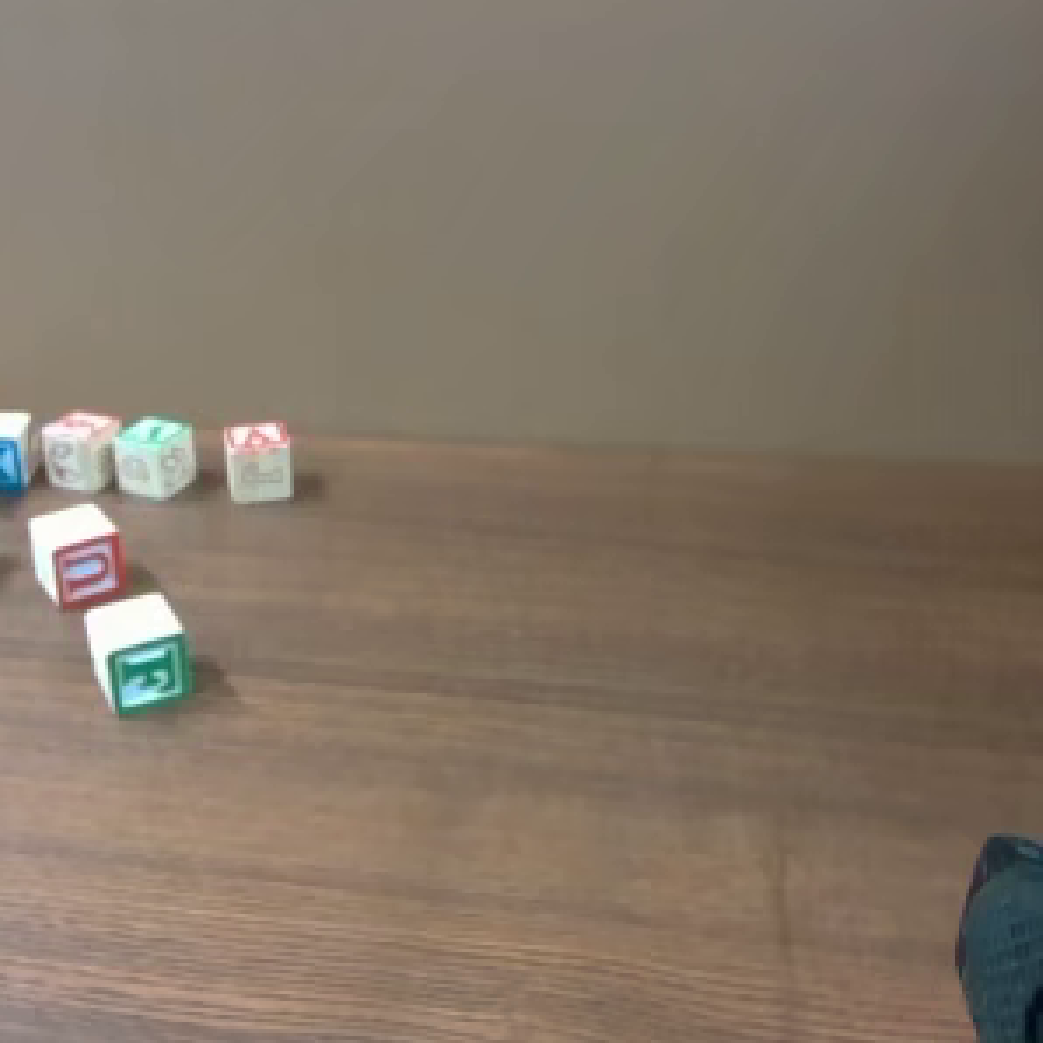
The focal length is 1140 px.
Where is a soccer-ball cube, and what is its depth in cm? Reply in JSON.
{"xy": [71, 533], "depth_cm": 47.9}
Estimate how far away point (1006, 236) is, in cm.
55.8
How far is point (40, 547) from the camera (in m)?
0.48
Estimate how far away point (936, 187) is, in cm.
55.2
